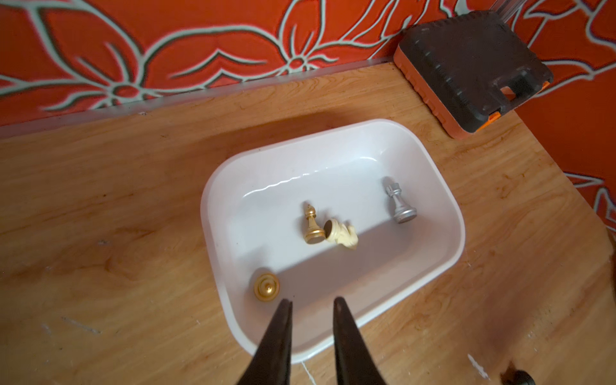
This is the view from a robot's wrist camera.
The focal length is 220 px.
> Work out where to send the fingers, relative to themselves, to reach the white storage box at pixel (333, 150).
The move is 1.0 in to the right, 0.3 in up and 7.4 in forward.
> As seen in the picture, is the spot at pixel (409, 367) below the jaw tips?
Yes.
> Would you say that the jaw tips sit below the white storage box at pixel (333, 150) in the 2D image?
Yes.
